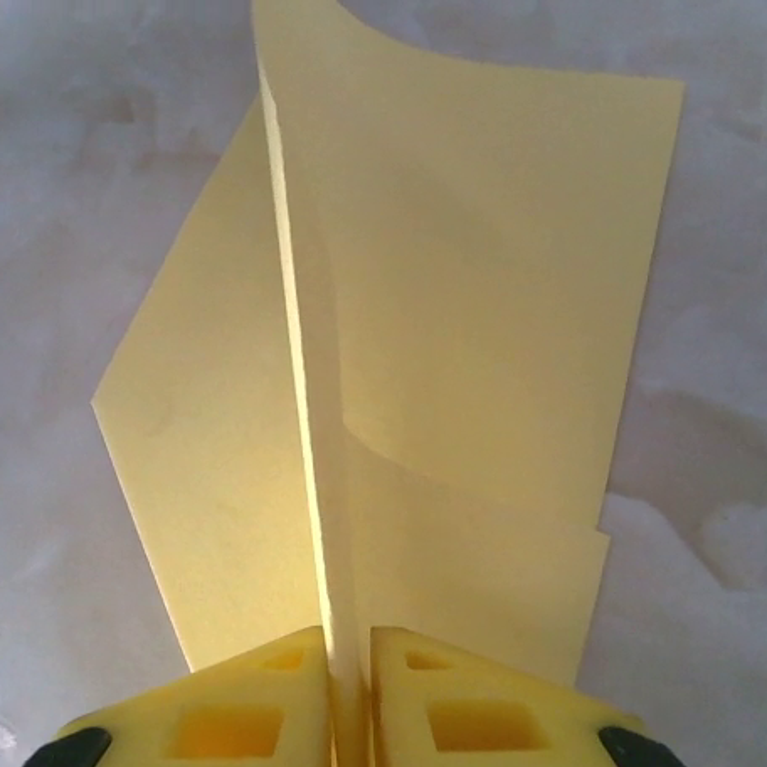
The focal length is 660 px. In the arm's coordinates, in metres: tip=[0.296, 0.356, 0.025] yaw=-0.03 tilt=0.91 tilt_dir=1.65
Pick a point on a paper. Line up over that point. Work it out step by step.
Paper: pixel (463, 209)
Going straight down, the gripper lands at: (370, 669)
Gap right in the picture: about 0.022 m
Gap up in the picture: about 0.089 m
Picture right, in the arm's axes = (cos(yaw), sin(yaw)) = (cos(-0.03), sin(-0.03)) = (1.000, -0.030)
Picture up, in the arm's axes = (-sin(yaw), cos(yaw)) = (0.030, 1.000)
Move = gap right * picture right + gap up * picture up = 0.022 * (1.000, -0.030) + 0.089 * (0.030, 1.000) = (0.025, 0.088) m
Goal = tip + move = (0.296, 0.356) + (0.025, 0.088) = (0.321, 0.444) m
Distance to move = sqrt(0.025^2 + 0.088^2) = 0.091 m
Lined up already (within 0.02 m)? 0.091 >= 0.02, so no
